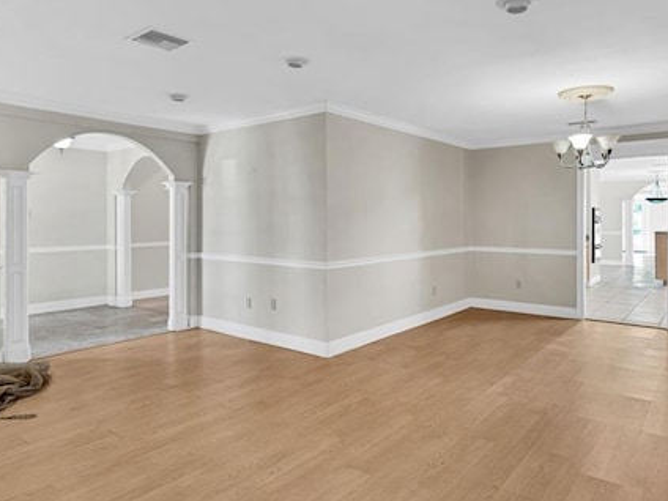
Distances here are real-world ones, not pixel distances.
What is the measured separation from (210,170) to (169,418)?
3.50 m

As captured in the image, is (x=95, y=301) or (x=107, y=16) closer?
(x=107, y=16)

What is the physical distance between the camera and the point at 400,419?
336 centimetres

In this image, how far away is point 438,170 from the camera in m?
6.50

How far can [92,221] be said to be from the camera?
8.31 meters

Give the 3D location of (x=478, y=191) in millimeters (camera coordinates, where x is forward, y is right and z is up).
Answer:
(7155, 2231, 912)

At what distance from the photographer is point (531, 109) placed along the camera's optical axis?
15.8 feet

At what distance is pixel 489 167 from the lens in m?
7.02

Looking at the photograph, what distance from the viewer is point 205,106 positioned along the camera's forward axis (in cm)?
512

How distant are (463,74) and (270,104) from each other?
208cm

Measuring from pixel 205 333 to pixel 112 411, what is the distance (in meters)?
2.41

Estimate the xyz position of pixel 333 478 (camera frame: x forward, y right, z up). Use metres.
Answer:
(2.67, 0.01, -1.23)

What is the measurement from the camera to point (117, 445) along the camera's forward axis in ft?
10.6

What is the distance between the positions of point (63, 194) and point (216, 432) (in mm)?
6119

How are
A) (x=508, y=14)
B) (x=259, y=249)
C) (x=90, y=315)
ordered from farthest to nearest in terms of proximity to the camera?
(x=90, y=315), (x=259, y=249), (x=508, y=14)

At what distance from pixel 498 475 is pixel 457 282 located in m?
4.61

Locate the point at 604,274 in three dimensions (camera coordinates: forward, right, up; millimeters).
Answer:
(10729, 6410, -580)

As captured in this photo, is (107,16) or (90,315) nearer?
(107,16)

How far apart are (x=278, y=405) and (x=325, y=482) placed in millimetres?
1172

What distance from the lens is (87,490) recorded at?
107 inches

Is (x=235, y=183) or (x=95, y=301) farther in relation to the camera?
(x=95, y=301)

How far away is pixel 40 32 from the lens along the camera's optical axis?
3.19m

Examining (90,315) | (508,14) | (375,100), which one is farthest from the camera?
(90,315)
